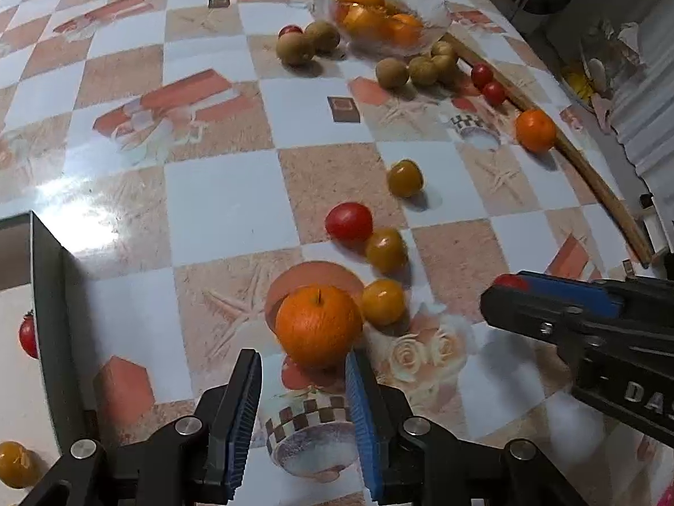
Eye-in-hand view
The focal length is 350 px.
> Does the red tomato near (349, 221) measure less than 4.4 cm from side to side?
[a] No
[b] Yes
[b] Yes
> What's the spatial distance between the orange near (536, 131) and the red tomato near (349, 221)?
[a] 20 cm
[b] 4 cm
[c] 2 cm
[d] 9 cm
[a] 20 cm
